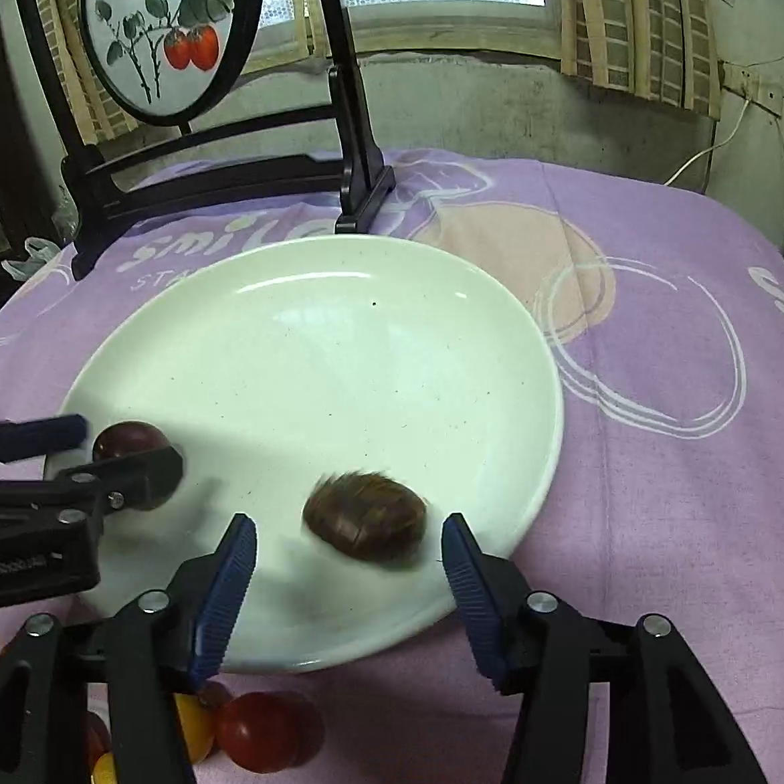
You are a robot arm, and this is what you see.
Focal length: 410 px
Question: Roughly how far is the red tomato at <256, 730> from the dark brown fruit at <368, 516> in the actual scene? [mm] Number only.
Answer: 84

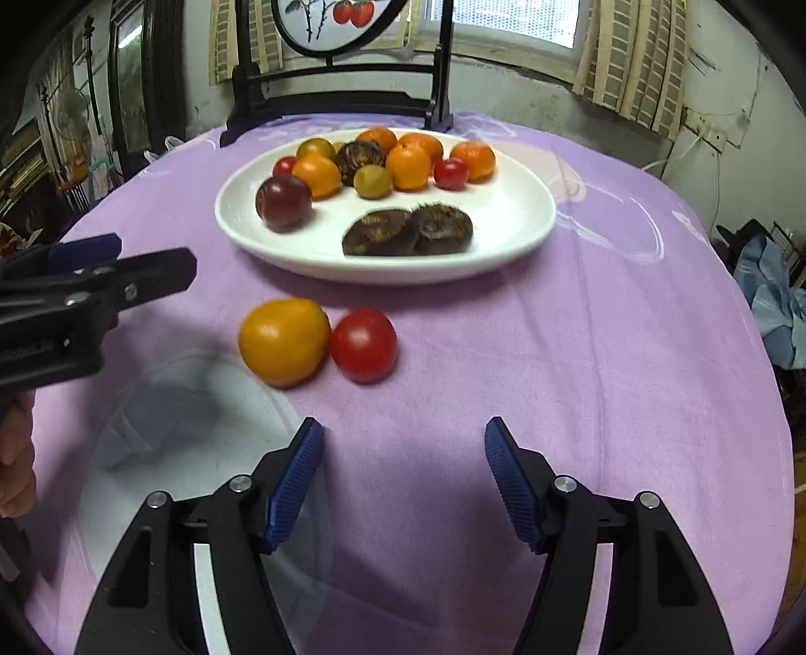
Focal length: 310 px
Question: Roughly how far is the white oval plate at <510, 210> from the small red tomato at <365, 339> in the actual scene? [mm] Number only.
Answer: 175

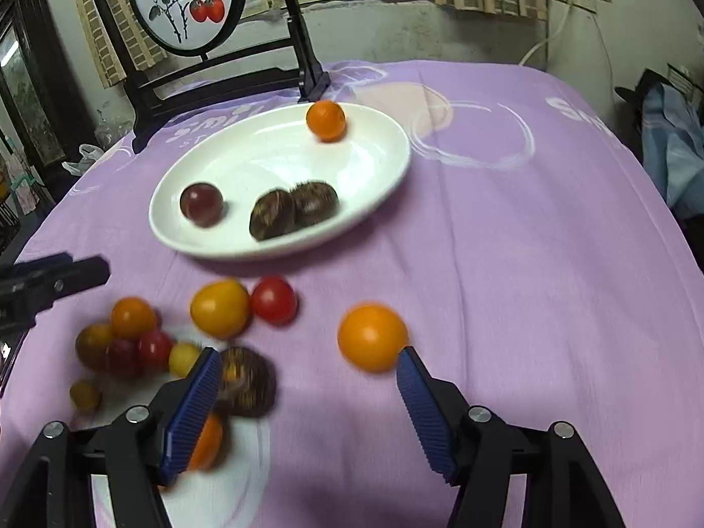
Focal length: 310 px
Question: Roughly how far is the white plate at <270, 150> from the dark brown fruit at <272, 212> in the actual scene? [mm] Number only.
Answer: 165

